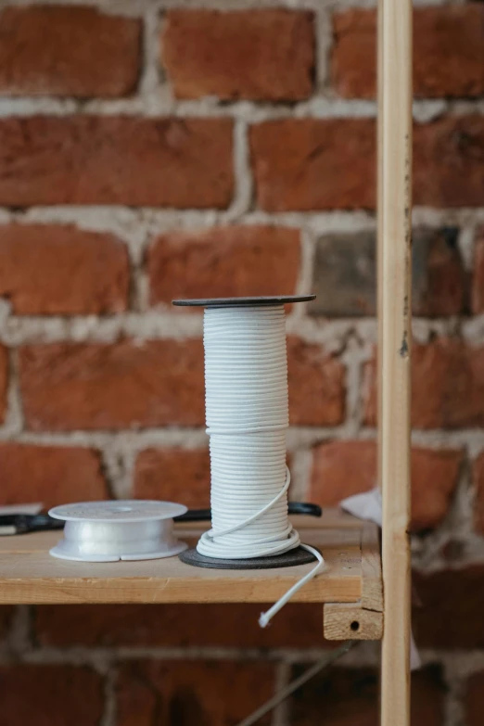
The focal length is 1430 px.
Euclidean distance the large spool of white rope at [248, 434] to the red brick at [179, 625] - 279 millimetres
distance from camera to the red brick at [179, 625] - 1054 millimetres
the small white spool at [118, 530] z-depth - 835 millimetres
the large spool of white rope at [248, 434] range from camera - 825 millimetres
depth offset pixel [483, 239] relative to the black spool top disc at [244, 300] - 223 millimetres
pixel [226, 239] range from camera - 1044 millimetres
